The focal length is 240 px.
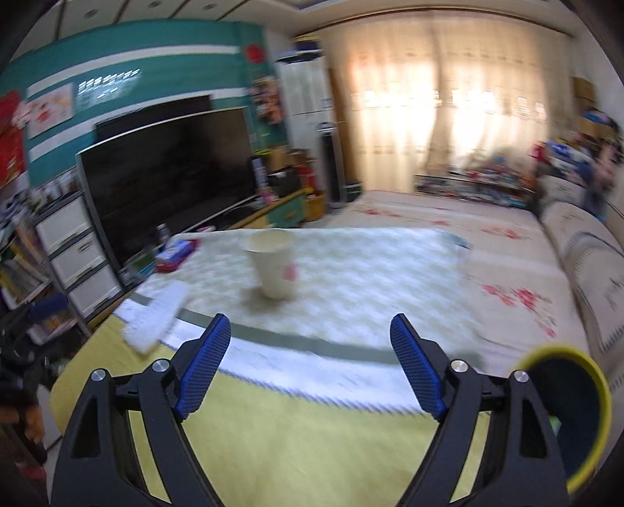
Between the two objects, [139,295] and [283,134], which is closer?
[139,295]

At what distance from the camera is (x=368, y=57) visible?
1.946 m

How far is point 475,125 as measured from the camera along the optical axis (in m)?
1.792

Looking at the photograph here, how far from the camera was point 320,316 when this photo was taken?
0.295 meters

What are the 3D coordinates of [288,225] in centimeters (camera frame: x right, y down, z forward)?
(-19.2, -26.8, 211.6)

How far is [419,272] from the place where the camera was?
12.80 inches

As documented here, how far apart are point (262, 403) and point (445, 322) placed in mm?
222

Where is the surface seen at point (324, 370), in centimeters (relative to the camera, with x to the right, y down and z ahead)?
(1.5, 11.9, 22.7)

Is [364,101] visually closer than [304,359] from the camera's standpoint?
No

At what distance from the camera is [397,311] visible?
0.914 ft

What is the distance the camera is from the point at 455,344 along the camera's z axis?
21.6cm

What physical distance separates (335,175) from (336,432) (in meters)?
2.427

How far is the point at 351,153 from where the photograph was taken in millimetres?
2654

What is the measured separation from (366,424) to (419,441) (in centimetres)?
5.1

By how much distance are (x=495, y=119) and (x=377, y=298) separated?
8.729ft

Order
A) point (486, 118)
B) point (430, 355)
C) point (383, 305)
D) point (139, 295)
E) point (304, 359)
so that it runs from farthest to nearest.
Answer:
point (486, 118), point (139, 295), point (383, 305), point (304, 359), point (430, 355)

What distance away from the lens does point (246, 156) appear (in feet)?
6.351
